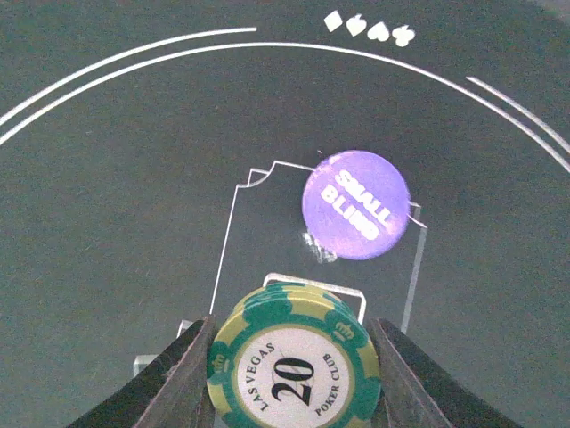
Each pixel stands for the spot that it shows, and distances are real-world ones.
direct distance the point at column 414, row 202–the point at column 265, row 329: 4.2 in
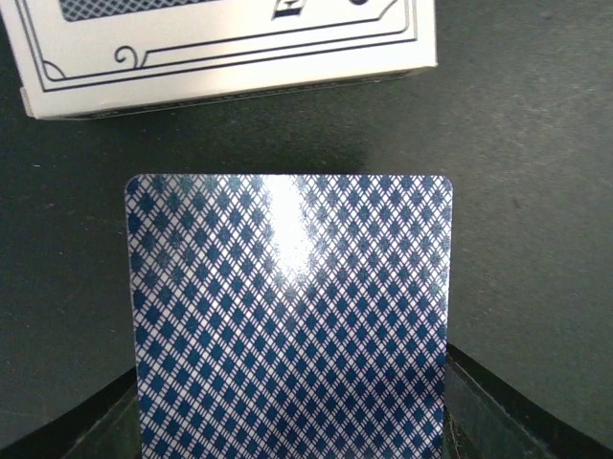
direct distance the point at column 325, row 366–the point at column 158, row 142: 2.8 in
